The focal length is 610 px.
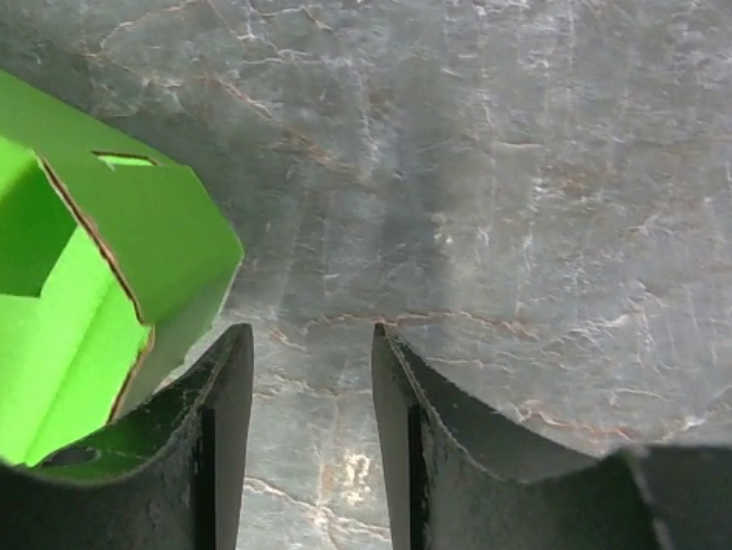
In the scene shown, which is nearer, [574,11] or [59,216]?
[59,216]

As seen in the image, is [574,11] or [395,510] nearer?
[395,510]

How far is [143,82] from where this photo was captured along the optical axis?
15.7 centimetres

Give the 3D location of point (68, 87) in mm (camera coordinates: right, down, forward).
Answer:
(-80, -51, 157)

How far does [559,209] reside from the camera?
166 millimetres

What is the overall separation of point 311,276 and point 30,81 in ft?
0.306

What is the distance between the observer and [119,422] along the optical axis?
87mm

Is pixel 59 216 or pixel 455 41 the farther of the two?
pixel 455 41

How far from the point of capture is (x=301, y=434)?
17.9cm

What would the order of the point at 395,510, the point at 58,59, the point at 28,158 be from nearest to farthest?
1. the point at 28,158
2. the point at 395,510
3. the point at 58,59

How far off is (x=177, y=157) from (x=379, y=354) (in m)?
0.077

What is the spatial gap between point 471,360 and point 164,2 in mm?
128

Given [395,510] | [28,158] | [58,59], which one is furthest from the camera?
[58,59]

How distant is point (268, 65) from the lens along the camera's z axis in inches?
6.17

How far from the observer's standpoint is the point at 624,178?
0.541 feet

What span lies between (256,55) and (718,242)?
0.134 meters

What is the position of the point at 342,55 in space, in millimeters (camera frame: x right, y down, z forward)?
(-6, -57, 157)

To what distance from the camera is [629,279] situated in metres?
0.171

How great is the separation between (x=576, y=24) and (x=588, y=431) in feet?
0.368

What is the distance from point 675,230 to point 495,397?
0.066 meters

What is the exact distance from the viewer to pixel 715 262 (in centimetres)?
17.0

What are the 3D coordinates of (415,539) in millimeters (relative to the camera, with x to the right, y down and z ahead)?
(7, 40, 93)

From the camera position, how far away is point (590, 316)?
173 millimetres
